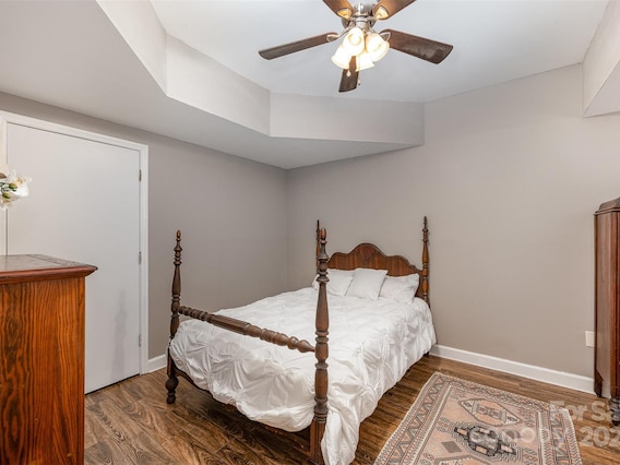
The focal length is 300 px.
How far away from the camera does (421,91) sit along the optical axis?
3032 mm

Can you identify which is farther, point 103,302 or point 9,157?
point 103,302

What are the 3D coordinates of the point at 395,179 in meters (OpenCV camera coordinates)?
(1.02, -0.63, 3.55)

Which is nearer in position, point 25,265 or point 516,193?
point 25,265

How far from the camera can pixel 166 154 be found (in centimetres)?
308

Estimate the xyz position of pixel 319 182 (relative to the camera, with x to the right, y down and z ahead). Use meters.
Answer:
(0.13, -0.70, 4.23)

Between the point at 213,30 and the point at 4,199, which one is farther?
the point at 213,30

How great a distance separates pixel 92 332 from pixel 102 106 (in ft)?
6.12

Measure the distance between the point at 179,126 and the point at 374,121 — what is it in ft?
6.38

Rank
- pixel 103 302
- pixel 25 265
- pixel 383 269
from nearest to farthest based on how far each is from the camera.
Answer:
pixel 25 265
pixel 103 302
pixel 383 269

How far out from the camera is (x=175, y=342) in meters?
2.35

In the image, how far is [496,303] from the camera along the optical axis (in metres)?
2.93

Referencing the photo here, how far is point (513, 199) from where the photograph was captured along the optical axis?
9.29ft

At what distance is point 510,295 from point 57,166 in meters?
4.12

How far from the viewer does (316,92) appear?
298 cm

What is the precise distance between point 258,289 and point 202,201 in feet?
4.68

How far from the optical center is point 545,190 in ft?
8.78

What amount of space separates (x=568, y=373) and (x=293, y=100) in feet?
11.7

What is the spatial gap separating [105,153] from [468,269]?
365 centimetres

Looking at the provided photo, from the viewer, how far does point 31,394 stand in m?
0.96

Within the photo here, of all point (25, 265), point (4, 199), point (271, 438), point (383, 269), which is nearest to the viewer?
point (25, 265)

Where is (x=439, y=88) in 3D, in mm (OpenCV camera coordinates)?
(1304, -1448, 2993)

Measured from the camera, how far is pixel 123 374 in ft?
9.06
